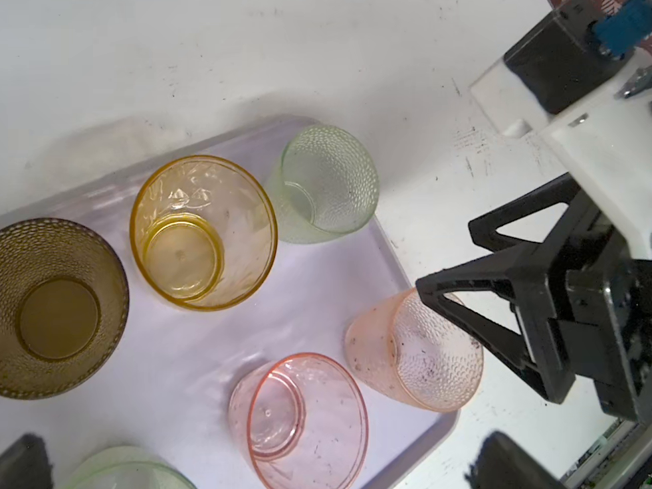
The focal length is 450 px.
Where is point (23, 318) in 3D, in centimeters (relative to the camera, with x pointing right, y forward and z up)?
(-19.3, 26.5, -4.4)

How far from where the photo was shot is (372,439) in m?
0.363

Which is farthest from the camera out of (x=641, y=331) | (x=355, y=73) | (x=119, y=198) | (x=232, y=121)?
(x=355, y=73)

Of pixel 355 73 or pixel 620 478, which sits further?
pixel 620 478

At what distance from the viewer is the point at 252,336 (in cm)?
33.7

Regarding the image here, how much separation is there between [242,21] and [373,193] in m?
0.206

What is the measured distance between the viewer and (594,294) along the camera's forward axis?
18.7cm

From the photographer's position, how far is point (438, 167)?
1.503 ft

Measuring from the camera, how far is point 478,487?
108 millimetres

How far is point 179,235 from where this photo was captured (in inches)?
12.76

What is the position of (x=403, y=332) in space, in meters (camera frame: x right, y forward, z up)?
(0.045, 0.293, -0.049)

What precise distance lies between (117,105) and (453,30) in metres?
0.380

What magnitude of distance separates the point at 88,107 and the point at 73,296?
0.442 feet

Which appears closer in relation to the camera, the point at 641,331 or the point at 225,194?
the point at 641,331

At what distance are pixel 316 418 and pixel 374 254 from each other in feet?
0.439

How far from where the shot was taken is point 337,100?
1.378ft

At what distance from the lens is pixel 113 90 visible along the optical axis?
0.324m

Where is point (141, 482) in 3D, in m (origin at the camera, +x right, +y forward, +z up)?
(-0.077, 0.185, -0.092)

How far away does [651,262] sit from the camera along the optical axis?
202 mm

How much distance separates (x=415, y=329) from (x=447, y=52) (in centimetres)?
33.1

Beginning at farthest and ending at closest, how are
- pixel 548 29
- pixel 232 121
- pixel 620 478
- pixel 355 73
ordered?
pixel 620 478, pixel 355 73, pixel 232 121, pixel 548 29

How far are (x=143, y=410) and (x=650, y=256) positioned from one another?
0.282 meters
